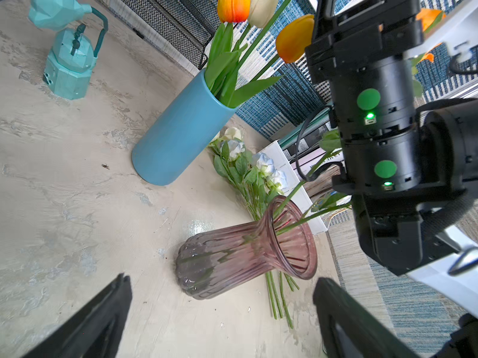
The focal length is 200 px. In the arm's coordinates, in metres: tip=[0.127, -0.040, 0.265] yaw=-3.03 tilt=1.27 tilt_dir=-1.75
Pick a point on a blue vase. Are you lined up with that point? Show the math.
Blue vase: at (193, 118)
Going straight down, the gripper lands at: (83, 324)
Gap right in the image ≈ 0.012 m
Gap up in the image ≈ 0.212 m
Image right, in the arm's axes = (cos(yaw), sin(yaw)) = (cos(-3.03), sin(-3.03)) = (-0.994, -0.111)
Image up, in the arm's axes = (-sin(yaw), cos(yaw)) = (0.111, -0.994)
Move = gap right × image right + gap up × image up = 0.012 × (-0.994, -0.111) + 0.212 × (0.111, -0.994) = (0.012, -0.212) m
New position = tip + move = (0.127, -0.040) + (0.012, -0.212) = (0.139, -0.252) m
Length of the move = √(0.012² + (-0.212)²) = 0.212 m
Lined up (within 0.02 m)? 0.212 ≥ 0.02, so no
